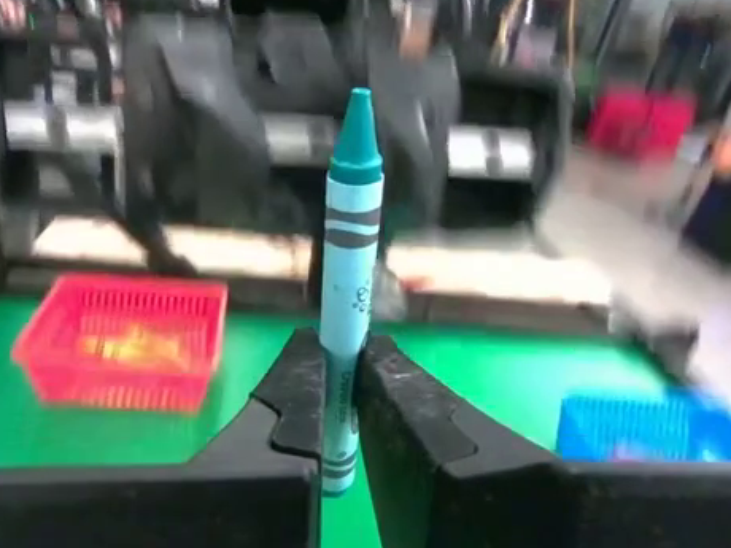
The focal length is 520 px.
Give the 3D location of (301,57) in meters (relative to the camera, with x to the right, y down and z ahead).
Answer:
(-0.021, -0.071, 0.169)

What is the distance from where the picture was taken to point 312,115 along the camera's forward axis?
0.538ft

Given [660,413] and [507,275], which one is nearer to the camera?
[660,413]

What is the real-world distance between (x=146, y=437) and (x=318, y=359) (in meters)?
0.35

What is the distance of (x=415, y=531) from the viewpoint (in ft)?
0.23

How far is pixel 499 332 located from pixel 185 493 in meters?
0.60

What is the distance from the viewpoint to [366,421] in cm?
9.2

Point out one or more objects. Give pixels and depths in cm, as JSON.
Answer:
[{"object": "teal-blue crayon", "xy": [347, 264], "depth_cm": 8.3}]

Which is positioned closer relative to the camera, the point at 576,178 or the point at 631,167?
the point at 576,178

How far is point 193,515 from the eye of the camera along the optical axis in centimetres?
3.3

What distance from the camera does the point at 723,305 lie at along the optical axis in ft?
9.30

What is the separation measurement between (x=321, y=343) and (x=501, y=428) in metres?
0.04

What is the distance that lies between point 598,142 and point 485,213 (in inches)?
207.22

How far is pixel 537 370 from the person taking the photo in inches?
22.15

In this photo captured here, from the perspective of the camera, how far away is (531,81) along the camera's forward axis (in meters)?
0.18

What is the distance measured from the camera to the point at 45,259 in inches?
21.04

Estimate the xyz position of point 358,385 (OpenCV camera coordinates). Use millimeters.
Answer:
(-2, 21, 97)
